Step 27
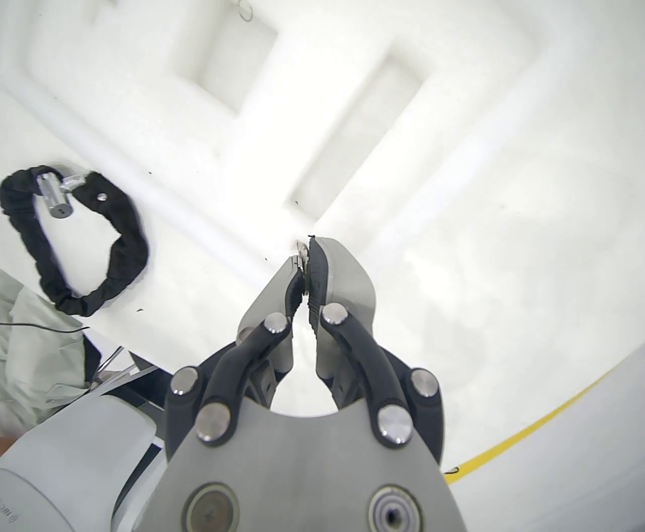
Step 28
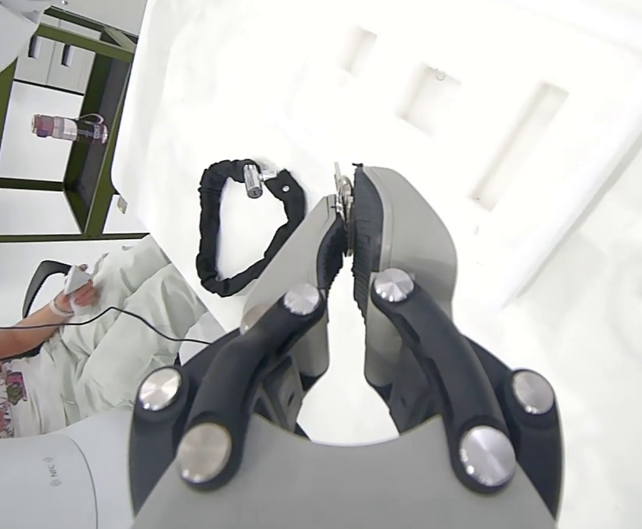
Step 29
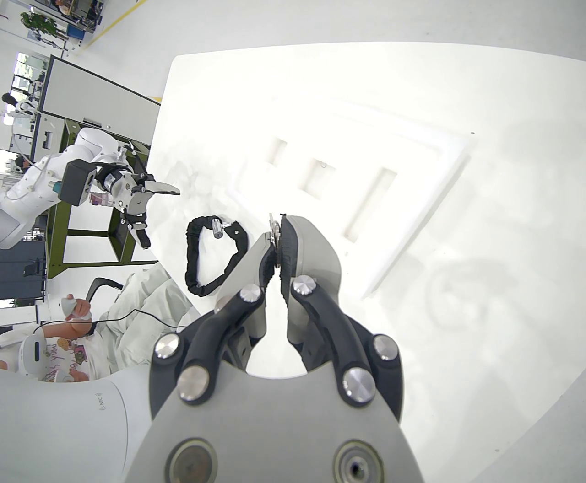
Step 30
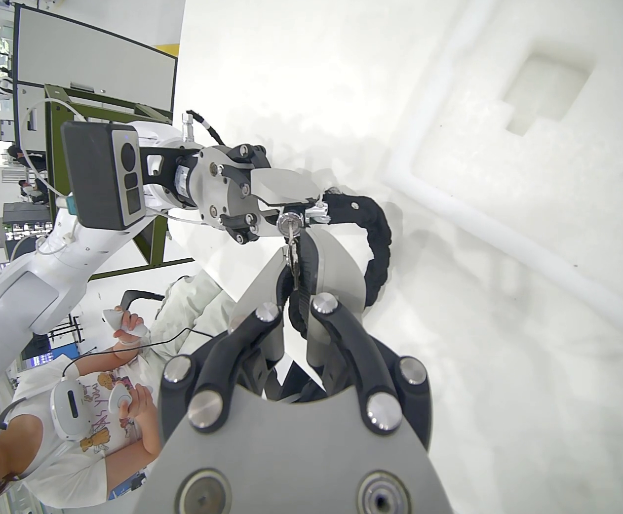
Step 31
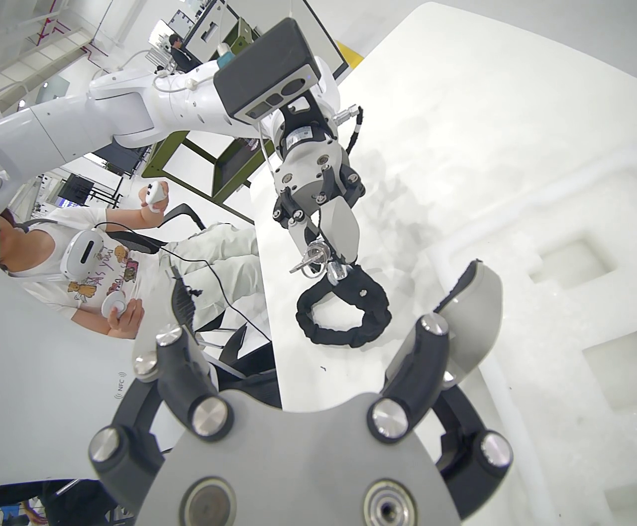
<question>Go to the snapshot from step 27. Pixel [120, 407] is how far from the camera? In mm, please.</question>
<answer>approximately 439 millimeters</answer>
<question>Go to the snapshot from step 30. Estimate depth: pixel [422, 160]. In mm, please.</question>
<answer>approximately 187 millimeters</answer>
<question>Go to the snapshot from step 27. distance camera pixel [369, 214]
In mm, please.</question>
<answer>approximately 161 millimeters</answer>
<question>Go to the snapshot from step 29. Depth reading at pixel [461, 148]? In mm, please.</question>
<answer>approximately 202 millimeters</answer>
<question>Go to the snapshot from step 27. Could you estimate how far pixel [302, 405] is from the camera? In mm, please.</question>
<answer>approximately 299 millimeters</answer>
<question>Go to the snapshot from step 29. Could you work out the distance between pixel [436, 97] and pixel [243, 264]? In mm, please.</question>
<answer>approximately 303 millimeters</answer>
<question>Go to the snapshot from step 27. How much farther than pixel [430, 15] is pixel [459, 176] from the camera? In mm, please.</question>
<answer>approximately 40 millimeters</answer>
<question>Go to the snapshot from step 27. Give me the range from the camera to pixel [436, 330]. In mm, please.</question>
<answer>approximately 207 millimeters</answer>
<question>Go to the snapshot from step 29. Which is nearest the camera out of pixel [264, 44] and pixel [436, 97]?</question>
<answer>pixel [436, 97]</answer>
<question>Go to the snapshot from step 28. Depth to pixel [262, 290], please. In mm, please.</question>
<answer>approximately 98 millimeters</answer>
